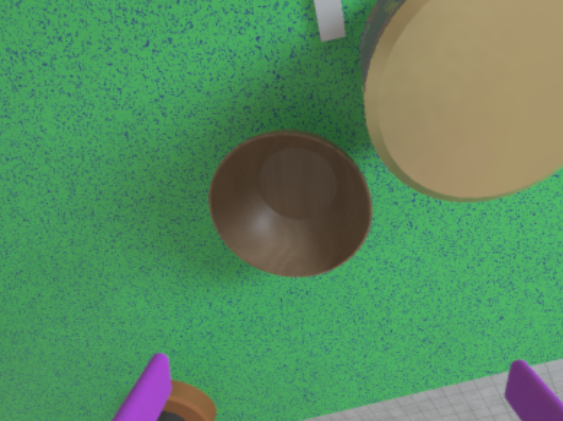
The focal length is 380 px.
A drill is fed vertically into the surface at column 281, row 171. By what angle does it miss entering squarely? 0°
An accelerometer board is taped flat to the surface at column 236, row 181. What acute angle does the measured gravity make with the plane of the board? 35°
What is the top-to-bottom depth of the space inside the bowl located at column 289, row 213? 1.5 inches
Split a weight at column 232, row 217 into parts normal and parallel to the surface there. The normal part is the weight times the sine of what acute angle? 24°
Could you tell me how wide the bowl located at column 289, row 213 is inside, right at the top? 3.7 inches
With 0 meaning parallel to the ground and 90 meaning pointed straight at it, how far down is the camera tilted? 59°
